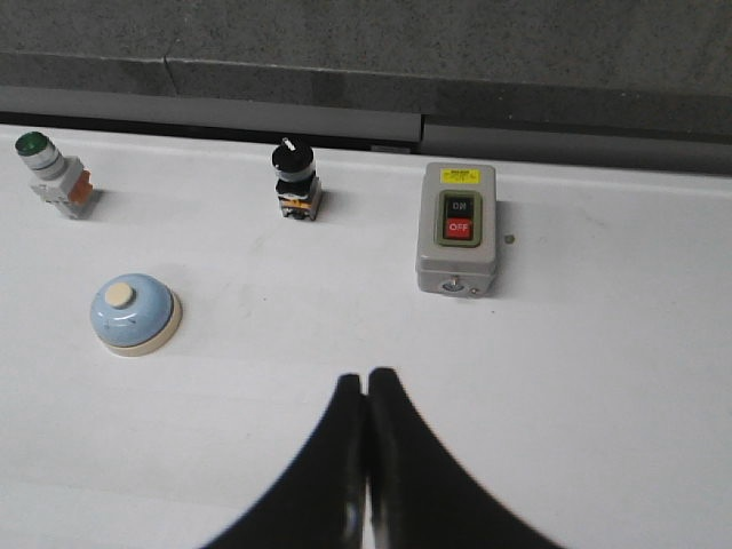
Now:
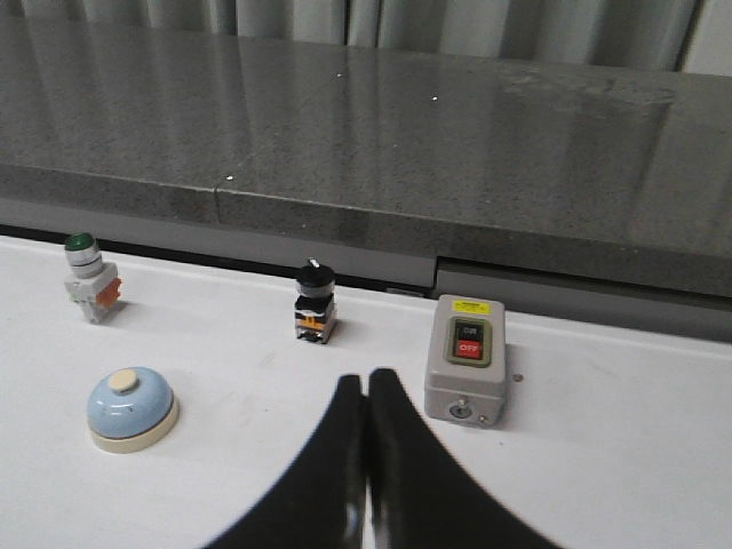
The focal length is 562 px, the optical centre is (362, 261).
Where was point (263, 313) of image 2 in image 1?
[245, 191]
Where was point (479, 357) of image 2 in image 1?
[470, 237]
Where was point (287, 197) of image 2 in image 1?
[250, 61]
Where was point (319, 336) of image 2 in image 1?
[306, 214]
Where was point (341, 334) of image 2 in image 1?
[329, 207]
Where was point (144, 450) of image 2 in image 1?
[156, 351]
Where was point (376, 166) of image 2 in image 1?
[347, 1]
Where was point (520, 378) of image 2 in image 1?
[512, 239]
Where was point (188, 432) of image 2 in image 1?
[193, 331]
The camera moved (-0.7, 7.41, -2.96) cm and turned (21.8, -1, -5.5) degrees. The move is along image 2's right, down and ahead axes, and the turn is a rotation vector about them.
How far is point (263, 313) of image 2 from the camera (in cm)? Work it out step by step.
Same point in image 1: (245, 191)
Lens distortion: small
With the camera's turn undone = (245, 191) rotated by (-21.8, 1, 5.5) degrees = (250, 397)
Parallax in y = 397 - 313 = 84 px
Pixels from centre = 397 - 261 = 136 px
Depth = (focal length * move down - pixels from centre * move ahead) / parallax = (562 * 7.41 - 136 * (-2.96)) / 84 = (4164.42 - (-402.56)) / 84 = 4566.98 / 84 = 54.4 cm
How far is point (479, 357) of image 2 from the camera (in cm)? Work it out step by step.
Same point in image 1: (470, 237)
Lens distortion: small
With the camera's turn undone = (470, 237) rotated by (-21.8, 1, 5.5) degrees = (479, 471)
Parallax in y = 471 - 357 = 114 px
Pixels from centre = 471 - 261 = 210 px
Depth = (focal length * move down - pixels from centre * move ahead) / parallax = (562 * 7.41 - 210 * (-2.96)) / 114 = (4164.42 - (-621.6)) / 114 = 4786.02 / 114 = 42.0 cm
